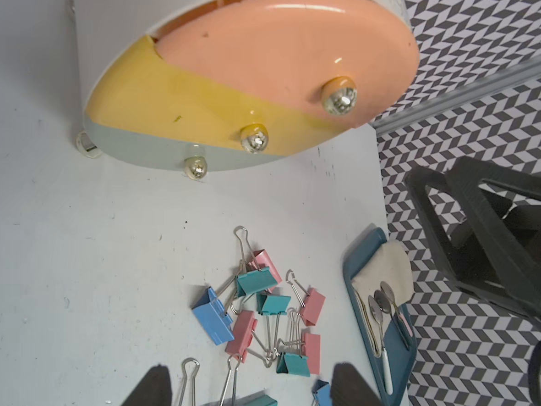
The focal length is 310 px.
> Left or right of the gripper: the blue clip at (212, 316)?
Left.
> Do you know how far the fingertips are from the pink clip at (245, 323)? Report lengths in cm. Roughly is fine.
29 centimeters.
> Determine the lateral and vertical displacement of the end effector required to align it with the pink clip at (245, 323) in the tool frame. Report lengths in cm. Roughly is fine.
1 centimeter to the right, 21 centimeters down.
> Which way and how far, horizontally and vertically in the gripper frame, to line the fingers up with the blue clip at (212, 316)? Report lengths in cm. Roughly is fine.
It's 2 centimeters left and 17 centimeters down.
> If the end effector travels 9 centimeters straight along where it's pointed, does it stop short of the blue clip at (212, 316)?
Yes.
